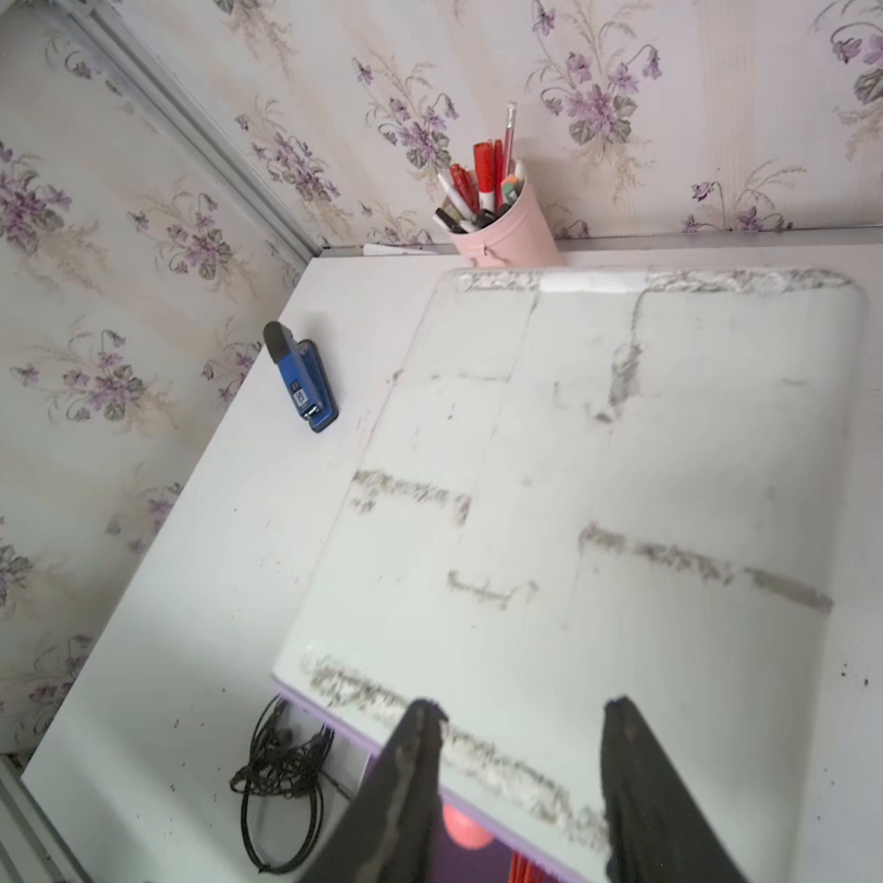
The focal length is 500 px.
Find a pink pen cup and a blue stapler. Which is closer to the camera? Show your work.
Pink pen cup: at (512, 243), depth ≈ 47.1 cm
Blue stapler: at (298, 358), depth ≈ 62.2 cm
Comparison: 47.1 < 62.2
Answer: pink pen cup
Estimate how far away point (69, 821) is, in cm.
50.7
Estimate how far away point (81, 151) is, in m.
0.582
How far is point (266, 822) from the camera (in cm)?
42.2
